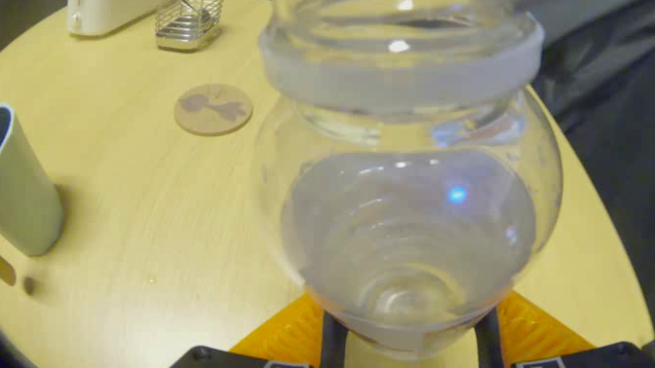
Query: How far from the camera would you say the surface at (641, 85) is?
[A] 50.4 cm [B] 88.0 cm
Result: A
Query: Camera-to-surface at (229, 34) range?
[A] 61.6 cm [B] 42.3 cm
Result: B
Query: In terms of distance to the camera, which is greater: the surface at (633, 142) or the surface at (594, 110)?
[A] the surface at (633, 142) [B] the surface at (594, 110)
Result: B
Query: Say the depth of the surface at (556, 340).
[A] 13.8 cm [B] 52.7 cm [C] 27.0 cm [D] 7.1 cm
Result: D
